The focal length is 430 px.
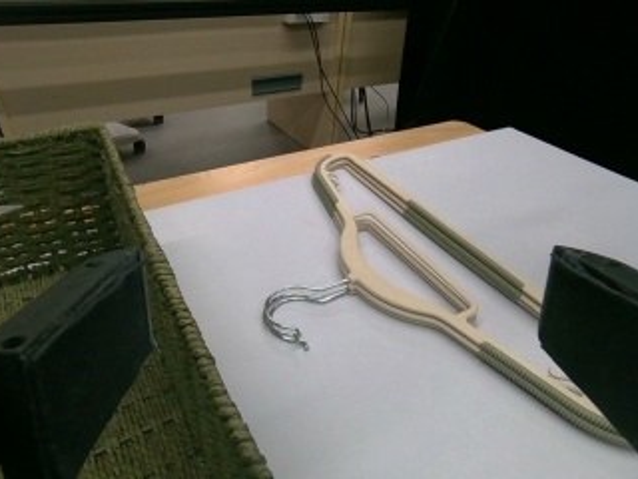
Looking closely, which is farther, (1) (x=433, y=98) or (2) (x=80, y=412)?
(1) (x=433, y=98)

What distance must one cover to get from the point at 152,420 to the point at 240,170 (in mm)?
371

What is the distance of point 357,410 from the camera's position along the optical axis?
279 millimetres

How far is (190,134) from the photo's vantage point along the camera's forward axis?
2.039 m

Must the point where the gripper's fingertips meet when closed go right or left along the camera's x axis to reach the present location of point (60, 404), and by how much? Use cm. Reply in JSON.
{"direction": "left", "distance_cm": 4.2}

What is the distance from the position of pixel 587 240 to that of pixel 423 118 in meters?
1.149

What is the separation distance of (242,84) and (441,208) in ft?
4.014

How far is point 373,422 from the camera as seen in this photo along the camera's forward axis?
273mm

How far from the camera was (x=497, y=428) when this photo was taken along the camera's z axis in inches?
10.90

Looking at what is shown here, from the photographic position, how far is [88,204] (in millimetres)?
342

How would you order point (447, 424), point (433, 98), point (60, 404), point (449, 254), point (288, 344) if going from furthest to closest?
1. point (433, 98)
2. point (449, 254)
3. point (288, 344)
4. point (447, 424)
5. point (60, 404)

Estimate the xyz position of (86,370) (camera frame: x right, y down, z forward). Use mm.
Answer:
(-37, 21, 67)

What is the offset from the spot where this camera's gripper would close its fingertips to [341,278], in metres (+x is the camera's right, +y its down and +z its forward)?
(0.015, 0.027, 0.268)

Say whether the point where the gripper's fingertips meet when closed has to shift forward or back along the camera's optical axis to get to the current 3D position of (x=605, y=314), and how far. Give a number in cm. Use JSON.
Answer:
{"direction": "back", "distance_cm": 3.8}

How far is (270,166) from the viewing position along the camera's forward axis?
57.9cm

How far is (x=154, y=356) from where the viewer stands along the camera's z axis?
0.289 m

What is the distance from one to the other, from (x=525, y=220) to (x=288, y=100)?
5.573 ft

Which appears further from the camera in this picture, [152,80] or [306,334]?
[152,80]

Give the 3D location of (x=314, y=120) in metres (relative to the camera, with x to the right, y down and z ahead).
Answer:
(-0.024, -0.520, 1.896)

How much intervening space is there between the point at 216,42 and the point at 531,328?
1.366 metres

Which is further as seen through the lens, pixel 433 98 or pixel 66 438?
pixel 433 98

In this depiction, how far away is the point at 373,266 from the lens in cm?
40.0

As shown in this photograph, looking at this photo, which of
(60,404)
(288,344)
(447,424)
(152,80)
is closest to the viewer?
(60,404)

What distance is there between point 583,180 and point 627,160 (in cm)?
50.0

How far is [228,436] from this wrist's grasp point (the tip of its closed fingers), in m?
0.071

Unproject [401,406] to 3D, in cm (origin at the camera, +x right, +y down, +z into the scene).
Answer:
(5.3, 10.8, 28.4)

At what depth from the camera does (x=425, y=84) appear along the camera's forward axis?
4.707 ft
